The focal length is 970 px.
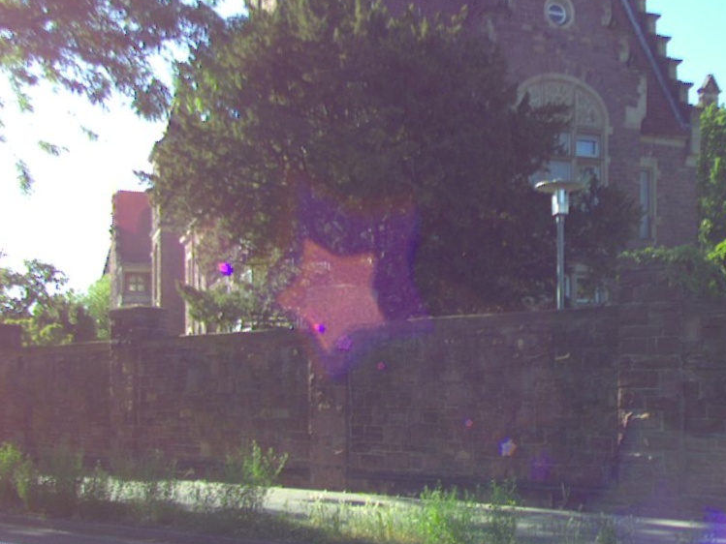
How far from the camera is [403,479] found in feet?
40.7

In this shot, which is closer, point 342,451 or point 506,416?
point 506,416

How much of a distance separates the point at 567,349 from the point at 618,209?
9519 mm

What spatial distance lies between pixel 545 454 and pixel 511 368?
1.09 m

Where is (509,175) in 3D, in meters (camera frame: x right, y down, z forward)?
(2.59, -1.62, 17.10)

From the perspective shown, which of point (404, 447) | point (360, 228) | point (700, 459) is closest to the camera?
point (700, 459)

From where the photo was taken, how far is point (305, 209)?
67.6 ft

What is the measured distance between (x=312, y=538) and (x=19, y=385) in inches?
449

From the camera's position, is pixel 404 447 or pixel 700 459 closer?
pixel 700 459

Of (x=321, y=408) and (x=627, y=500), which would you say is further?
(x=321, y=408)

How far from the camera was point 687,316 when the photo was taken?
10.1 m

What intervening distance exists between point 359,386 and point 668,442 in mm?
4522

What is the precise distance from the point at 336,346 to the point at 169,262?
5704 centimetres

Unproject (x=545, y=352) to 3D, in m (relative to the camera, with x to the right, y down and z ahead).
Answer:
(2.15, 0.92, 11.21)

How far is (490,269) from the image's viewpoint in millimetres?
18281

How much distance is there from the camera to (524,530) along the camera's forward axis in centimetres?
818

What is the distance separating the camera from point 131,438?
1623cm

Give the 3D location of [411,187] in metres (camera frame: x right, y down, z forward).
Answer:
(0.89, -1.45, 17.45)

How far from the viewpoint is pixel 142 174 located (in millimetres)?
20668

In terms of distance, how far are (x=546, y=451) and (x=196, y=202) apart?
404 inches

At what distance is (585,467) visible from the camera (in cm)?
1073

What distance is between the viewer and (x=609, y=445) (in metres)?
10.6

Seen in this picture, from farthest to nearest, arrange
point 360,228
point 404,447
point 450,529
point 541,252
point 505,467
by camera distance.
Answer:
point 541,252, point 360,228, point 404,447, point 505,467, point 450,529
